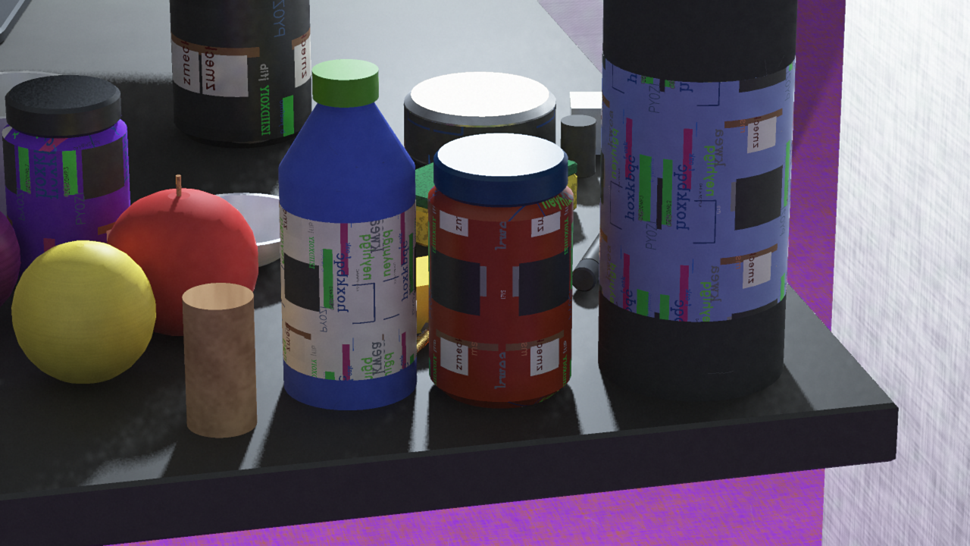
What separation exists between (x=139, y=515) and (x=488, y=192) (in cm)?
21.0

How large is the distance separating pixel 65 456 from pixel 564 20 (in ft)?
8.54

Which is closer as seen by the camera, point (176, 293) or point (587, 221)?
point (176, 293)

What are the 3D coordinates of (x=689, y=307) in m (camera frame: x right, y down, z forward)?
(0.094, 0.016, 1.447)

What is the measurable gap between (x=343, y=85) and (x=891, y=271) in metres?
1.00

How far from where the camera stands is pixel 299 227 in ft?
4.69

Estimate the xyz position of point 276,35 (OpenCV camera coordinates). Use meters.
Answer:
(-0.116, -0.132, 1.763)

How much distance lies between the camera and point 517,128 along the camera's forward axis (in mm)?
1735

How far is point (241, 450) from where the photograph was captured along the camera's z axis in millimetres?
1415

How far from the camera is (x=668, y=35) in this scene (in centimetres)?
140.2

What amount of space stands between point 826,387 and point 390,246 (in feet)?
0.71

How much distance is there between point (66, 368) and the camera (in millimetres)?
1456

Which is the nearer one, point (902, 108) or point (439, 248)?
point (439, 248)

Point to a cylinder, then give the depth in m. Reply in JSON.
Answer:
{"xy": [220, 359], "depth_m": 1.413}

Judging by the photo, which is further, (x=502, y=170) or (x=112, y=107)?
(x=112, y=107)

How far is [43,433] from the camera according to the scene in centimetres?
143.1

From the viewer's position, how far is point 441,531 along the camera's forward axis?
3297 mm

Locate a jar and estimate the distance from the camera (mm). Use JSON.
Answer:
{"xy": [64, 162], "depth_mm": 1529}

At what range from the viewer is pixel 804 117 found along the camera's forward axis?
178.11 inches
